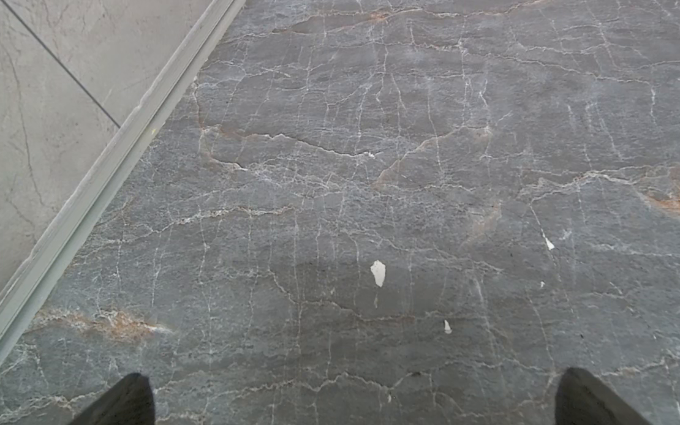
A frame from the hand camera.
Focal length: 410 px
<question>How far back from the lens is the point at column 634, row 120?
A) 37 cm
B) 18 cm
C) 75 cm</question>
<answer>B</answer>
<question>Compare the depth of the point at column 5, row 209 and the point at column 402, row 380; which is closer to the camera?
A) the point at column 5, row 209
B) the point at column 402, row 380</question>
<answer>B</answer>
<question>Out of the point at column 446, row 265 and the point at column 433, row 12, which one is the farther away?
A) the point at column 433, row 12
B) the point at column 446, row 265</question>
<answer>A</answer>
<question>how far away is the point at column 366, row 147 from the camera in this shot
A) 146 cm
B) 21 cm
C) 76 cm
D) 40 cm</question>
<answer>B</answer>
